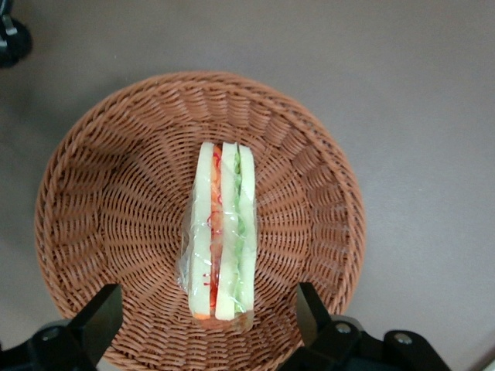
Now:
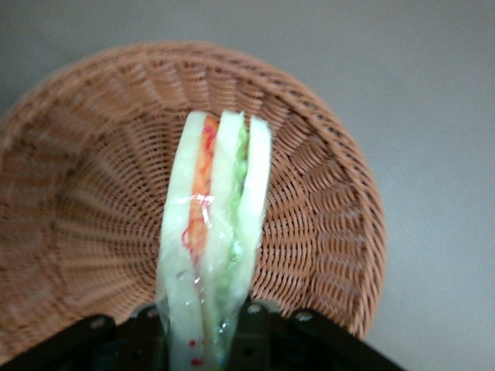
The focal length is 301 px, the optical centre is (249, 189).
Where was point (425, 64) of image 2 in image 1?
[406, 86]
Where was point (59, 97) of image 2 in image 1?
[112, 114]
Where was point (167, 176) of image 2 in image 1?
[192, 175]
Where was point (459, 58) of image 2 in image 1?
[435, 81]
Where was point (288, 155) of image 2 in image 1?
[290, 160]
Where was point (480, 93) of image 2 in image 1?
[452, 111]
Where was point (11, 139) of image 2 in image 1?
[77, 146]
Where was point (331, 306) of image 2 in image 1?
[321, 282]
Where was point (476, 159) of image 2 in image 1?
[447, 166]
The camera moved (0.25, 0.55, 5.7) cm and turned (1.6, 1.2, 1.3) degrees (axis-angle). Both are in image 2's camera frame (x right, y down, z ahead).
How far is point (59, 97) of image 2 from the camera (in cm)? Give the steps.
Same point in image 1: (112, 114)
Lens distortion: small
Corrected for the turn = (112, 114) rotated by (-1.6, -1.2, -1.3) degrees = (104, 125)
Shift in x = 104 - 59 = 45 px
Pixels from centre = 104 - 249 = -145 px
Depth = (focal length * move right - pixels from centre * move ahead) / shift = (301 * 0.25 - (-145) * 5.7) / 45 = (75.25 - (-826.5)) / 45 = 901.75 / 45 = 20.0 cm
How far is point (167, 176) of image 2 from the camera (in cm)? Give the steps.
Same point in image 1: (192, 175)
Lens distortion: small
Corrected for the turn = (192, 175) rotated by (-1.6, -1.2, -1.3) degrees = (185, 185)
Shift in x = 185 - 167 = 18 px
Pixels from centre = 185 - 249 = -64 px
Depth = (focal length * move right - pixels from centre * move ahead) / shift = (301 * 0.25 - (-64) * 5.7) / 18 = (75.25 - (-364.8)) / 18 = 440.05 / 18 = 24.4 cm
